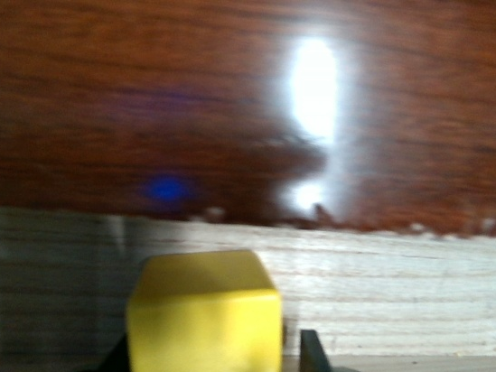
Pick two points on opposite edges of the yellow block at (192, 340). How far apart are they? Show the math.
Actual span ≈ 4.7 cm
Endpoints: (129, 346), (280, 334)
Span in the image = √((280 − 129)² + (346 − 334)²) = 151 px
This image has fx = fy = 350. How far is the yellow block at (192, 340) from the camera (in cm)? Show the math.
Distance = focal length × actual span / span in the image = 350 × 4.7 / 151 = 10.9 cm
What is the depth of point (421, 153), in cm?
7.1
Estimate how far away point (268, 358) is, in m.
0.11
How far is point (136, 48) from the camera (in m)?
0.06
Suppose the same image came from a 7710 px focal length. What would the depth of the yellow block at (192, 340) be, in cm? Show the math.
Distance = focal length × actual span / span in the image = 7710 × 4.7 / 151 = 240.0 cm
